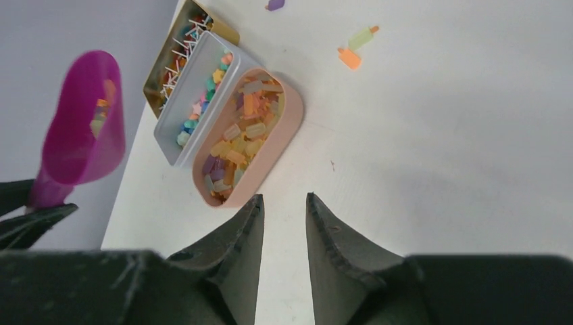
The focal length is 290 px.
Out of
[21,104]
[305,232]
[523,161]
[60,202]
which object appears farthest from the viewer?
[21,104]

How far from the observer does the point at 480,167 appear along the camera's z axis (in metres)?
0.246

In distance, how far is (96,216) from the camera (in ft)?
2.314

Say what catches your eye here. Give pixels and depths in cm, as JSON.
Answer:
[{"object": "white tray", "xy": [169, 142], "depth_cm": 48.0}, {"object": "pink tray", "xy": [287, 128], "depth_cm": 34.9}, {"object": "gold tray", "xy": [226, 30], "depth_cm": 43.3}]

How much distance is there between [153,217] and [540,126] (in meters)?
0.573

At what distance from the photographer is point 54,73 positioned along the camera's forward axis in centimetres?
54.7

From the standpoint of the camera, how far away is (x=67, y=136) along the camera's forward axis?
227mm

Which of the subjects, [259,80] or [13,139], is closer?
[259,80]

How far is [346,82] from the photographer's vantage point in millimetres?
335

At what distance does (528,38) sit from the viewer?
23.7 centimetres

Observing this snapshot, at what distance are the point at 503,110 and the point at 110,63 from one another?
0.990 ft

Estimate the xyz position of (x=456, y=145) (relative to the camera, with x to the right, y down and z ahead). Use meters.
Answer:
(0.151, -0.018, 0.259)

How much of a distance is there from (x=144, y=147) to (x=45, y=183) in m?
0.397

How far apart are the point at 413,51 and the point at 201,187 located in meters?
0.316

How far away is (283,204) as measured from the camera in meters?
0.369

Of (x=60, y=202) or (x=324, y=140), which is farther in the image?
(x=324, y=140)

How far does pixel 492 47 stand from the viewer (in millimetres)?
252

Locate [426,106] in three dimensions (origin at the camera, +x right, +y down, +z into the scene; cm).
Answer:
(13.4, -5.6, 27.9)
